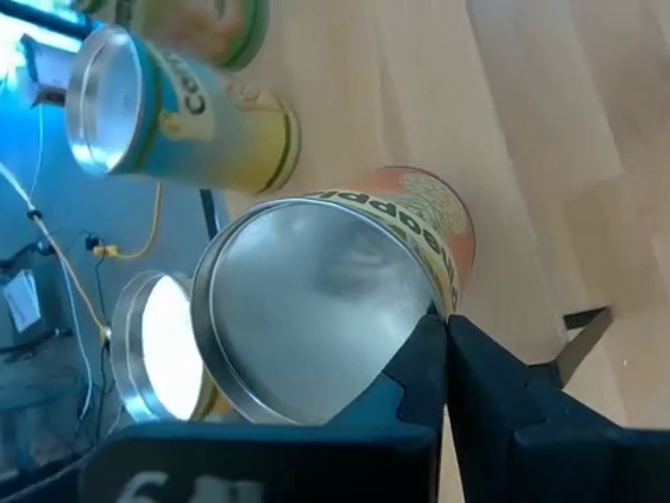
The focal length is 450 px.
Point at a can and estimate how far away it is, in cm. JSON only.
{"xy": [166, 120], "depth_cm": 20.6}
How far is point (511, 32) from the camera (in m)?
0.35
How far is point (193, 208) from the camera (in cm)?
193.7
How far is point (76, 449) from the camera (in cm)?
241.7
